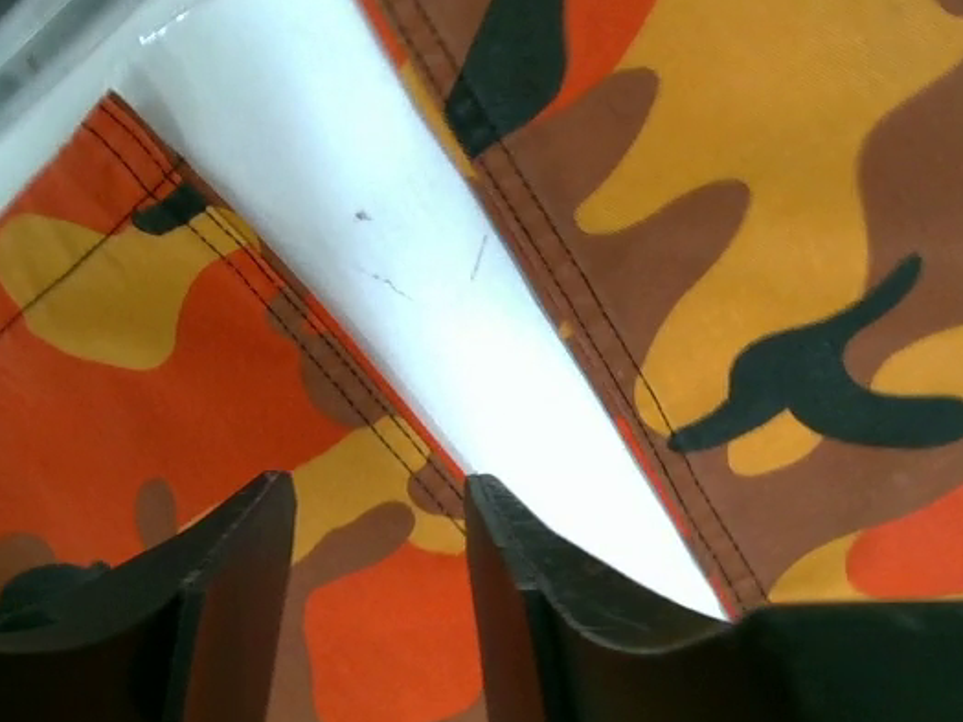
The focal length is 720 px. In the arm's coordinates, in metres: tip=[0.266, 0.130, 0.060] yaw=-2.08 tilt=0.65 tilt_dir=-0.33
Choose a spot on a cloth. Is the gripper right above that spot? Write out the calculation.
Cloth: at (87, 362)
Spot straight below the gripper: (403, 424)
Error right in the picture: about -0.089 m
Error up in the picture: about 0.016 m
Picture right, in the arm's axes = (cos(yaw), sin(yaw)) = (cos(-2.08), sin(-2.08)) = (-0.487, -0.873)
Picture up, in the arm's axes = (-sin(yaw), cos(yaw)) = (0.873, -0.487)
Move = error right * picture right + error up * picture up = -0.089 * (-0.487, -0.873) + 0.016 * (0.873, -0.487) = (0.057, 0.070) m
Goal = tip + move = (0.266, 0.130) + (0.057, 0.070) = (0.323, 0.200) m
Distance to move = sqrt(0.057^2 + 0.070^2) = 0.090 m
Lined up (within 0.02 m)? 0.090 >= 0.02, so no
